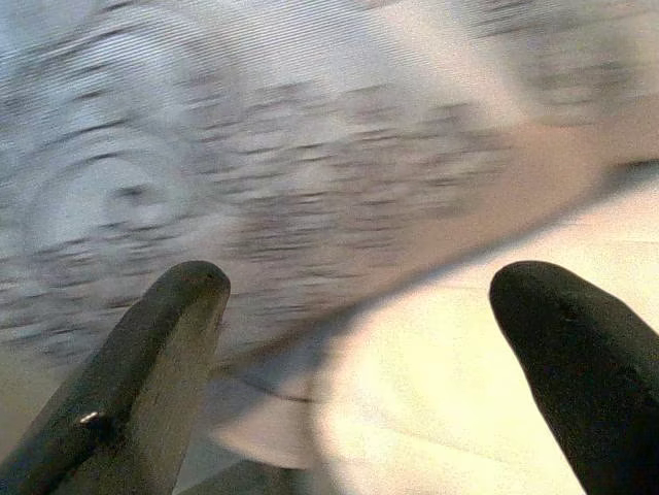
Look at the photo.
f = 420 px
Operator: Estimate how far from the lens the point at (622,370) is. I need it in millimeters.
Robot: Depth: 62mm.
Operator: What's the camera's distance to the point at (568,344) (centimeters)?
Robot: Around 7.4cm.
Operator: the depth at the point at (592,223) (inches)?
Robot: Around 12.0in.
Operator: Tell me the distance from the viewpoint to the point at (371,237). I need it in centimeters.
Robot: Estimated at 23.6cm.
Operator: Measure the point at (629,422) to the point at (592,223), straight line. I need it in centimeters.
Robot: Straight line: 28.8cm.
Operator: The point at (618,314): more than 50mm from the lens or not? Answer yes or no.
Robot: yes
